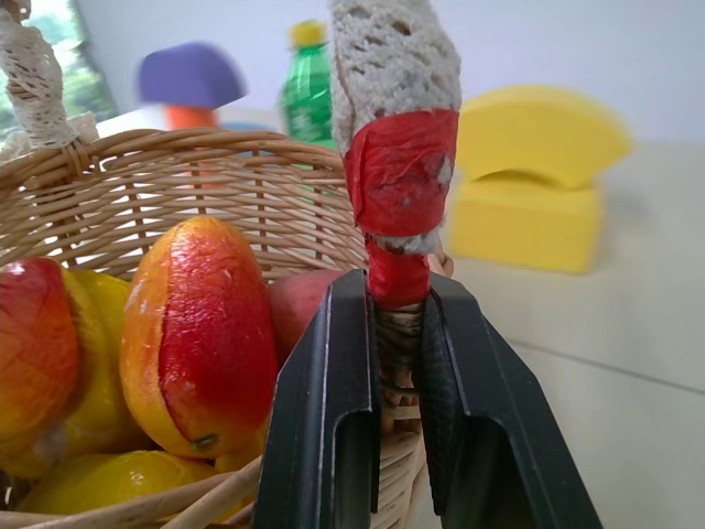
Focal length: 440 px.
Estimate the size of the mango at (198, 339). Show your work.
Physical size ≈ 9.0 cm
Edge pixels: (198, 216), (198, 457)
Size in the image = 457 - 216 = 241 px
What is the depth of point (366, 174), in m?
0.07
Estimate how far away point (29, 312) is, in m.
0.14
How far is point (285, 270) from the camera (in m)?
0.24
